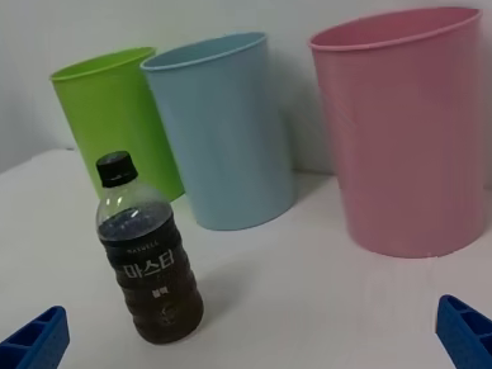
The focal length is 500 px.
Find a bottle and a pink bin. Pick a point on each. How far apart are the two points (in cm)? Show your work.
Bottle: pixel (140, 235), depth ≈ 41.9 cm
Pink bin: pixel (403, 113), depth ≈ 44.0 cm
Difference across the image ≈ 25.1 cm
Depth difference = 44.0 − 41.9 = 2.1 cm
Total distance = √(difference across the image² + depth difference²) = √(25.1² + 2.1²) = 25.2 cm
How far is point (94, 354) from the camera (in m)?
0.478
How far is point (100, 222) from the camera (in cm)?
43.0
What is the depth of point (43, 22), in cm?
98.7
